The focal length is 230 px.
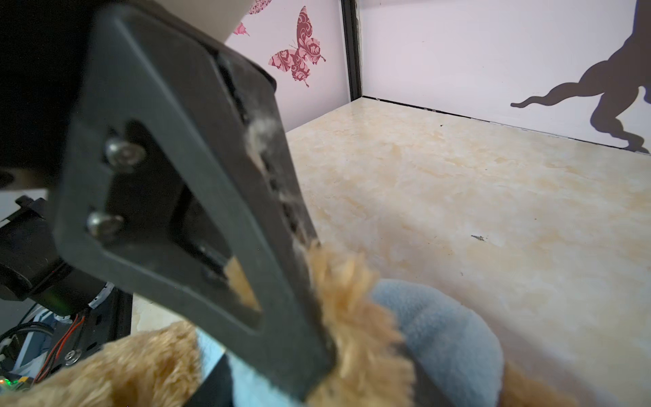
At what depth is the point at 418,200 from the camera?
356 millimetres

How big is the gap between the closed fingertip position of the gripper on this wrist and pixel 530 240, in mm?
308

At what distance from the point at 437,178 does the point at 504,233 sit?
0.416 ft

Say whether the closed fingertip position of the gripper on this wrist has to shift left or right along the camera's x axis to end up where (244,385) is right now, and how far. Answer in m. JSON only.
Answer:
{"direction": "left", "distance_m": 0.018}

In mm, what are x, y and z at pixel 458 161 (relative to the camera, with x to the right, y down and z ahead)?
(255, -52, 407)

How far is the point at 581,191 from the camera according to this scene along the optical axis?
0.306 meters

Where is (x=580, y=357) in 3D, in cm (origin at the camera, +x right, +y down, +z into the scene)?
(21.6, 12.6, 18.6)

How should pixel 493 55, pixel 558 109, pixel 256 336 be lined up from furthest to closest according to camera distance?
pixel 493 55 → pixel 558 109 → pixel 256 336

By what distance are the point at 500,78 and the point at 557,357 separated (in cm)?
48.9

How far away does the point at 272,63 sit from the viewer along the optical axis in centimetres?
64.8

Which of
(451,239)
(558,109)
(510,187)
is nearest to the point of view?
(451,239)

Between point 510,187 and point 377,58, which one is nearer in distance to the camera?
point 510,187

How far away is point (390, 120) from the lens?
591 mm

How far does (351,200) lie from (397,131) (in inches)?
9.72

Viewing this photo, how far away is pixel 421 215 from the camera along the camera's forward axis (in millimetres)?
331

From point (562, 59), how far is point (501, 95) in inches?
3.82

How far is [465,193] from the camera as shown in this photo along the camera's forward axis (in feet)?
1.140

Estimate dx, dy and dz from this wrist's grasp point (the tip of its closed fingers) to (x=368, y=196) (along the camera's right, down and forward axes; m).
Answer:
(0.090, -0.044, 0.290)

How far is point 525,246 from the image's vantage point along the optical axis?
0.264 metres

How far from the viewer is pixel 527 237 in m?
0.273

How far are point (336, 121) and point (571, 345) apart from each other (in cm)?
58.2

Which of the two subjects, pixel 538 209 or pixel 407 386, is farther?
pixel 538 209

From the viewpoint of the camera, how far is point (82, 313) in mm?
303

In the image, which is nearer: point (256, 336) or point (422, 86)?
point (256, 336)

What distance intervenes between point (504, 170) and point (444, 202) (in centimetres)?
12.2

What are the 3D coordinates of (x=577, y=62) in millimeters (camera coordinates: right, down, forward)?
(441, -205, 385)

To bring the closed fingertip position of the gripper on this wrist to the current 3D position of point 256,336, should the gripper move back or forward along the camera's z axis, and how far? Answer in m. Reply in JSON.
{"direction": "back", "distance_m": 0.044}
